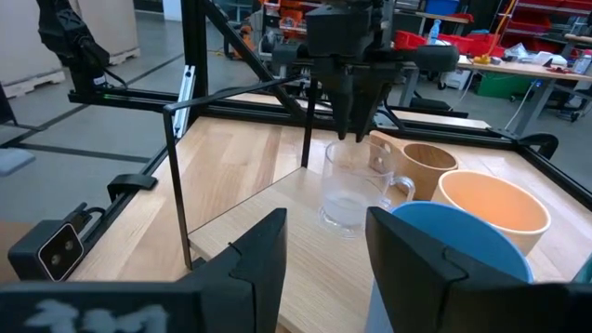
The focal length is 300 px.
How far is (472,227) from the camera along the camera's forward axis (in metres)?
0.199

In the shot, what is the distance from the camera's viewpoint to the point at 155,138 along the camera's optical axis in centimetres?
226.3

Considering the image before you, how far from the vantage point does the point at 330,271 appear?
0.918 feet

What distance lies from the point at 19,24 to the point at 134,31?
139.6 cm

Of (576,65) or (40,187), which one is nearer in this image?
(40,187)

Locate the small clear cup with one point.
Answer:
(355, 189)

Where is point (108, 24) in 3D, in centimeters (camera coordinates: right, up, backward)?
(-211.9, 159.9, -336.6)

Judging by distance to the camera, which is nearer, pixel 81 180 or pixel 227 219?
pixel 227 219

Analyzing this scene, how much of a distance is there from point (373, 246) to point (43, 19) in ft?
2.498

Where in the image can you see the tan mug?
(427,166)

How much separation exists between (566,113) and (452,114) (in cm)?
435.5

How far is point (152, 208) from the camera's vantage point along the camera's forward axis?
0.391m

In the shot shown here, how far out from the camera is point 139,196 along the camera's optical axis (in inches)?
16.07

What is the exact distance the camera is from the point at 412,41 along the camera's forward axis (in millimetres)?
2042

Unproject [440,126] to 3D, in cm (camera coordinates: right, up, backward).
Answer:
(34.2, 9.6, -70.8)

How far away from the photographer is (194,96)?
0.621 meters

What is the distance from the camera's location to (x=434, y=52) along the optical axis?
9.98 inches

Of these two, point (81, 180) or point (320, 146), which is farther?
point (81, 180)

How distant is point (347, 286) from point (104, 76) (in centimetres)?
67.7
